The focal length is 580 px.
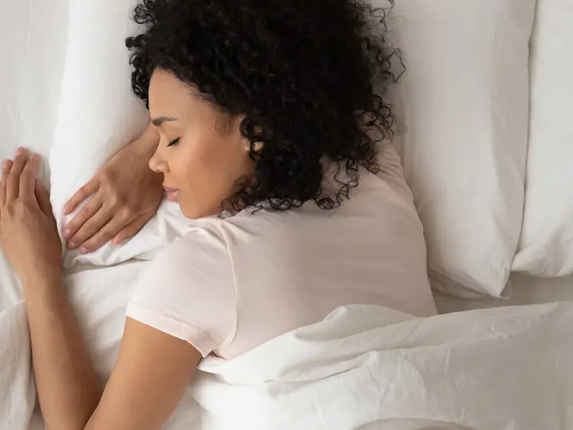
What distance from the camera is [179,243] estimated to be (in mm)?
788

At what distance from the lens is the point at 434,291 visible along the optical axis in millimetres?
1058

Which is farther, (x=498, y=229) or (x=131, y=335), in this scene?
(x=498, y=229)

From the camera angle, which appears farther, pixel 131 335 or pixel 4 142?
pixel 4 142

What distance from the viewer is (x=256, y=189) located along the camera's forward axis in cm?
84

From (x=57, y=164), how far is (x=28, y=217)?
96 millimetres

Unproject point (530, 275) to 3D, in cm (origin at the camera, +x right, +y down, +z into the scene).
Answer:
(44, 11, 106)

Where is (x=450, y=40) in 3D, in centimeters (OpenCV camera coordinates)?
(26, -28, 94)

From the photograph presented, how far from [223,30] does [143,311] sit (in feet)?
1.30

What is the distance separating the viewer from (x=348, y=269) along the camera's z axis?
81cm

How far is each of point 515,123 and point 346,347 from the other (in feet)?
1.53

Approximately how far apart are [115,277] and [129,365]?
0.22m

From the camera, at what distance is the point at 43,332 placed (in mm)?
876

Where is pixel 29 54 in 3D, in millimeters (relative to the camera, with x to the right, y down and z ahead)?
(-448, -280, 1010)

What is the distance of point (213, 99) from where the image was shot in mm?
805

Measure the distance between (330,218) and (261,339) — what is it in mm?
196

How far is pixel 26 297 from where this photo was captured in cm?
91

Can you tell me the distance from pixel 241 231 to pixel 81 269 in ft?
1.21

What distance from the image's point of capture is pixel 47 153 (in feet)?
3.31

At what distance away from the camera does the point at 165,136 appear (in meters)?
0.83

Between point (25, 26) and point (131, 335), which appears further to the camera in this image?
point (25, 26)
